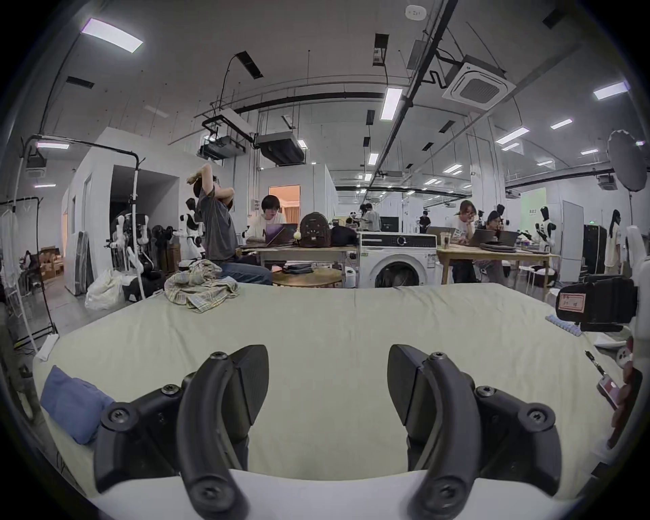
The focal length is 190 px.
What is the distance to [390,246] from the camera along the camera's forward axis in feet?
4.323

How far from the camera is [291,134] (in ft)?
14.777

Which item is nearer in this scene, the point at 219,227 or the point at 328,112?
the point at 219,227

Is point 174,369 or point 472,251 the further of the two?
point 472,251

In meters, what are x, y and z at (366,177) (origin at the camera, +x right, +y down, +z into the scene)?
(1.799, -3.620, 7.760)

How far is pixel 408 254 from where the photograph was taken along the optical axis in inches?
51.65

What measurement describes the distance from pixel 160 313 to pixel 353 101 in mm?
6957

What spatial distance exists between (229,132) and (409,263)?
19.239 ft

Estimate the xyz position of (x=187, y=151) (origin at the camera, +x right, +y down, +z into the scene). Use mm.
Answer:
(-4140, -3293, 4217)

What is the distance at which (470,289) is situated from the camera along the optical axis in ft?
2.795

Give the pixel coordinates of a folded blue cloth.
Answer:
(70, 404)

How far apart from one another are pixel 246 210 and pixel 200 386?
246.83 inches

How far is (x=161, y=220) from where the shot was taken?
3760 millimetres

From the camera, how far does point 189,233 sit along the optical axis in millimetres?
3078

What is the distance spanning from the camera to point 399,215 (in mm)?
7671

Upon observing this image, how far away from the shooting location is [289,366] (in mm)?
384

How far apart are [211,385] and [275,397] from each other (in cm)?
30.1

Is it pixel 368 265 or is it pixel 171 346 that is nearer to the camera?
pixel 171 346
